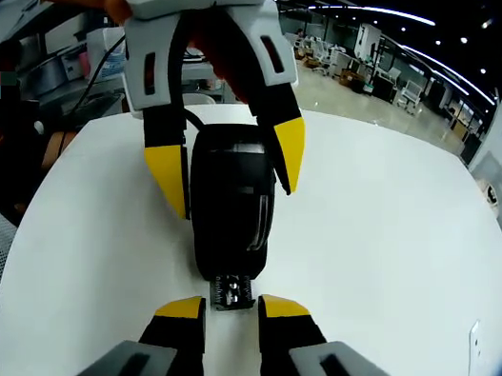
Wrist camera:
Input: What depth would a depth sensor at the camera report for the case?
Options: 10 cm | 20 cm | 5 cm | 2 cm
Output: 10 cm
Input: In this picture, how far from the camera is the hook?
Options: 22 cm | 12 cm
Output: 12 cm
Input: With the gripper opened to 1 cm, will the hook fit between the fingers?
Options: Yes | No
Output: No
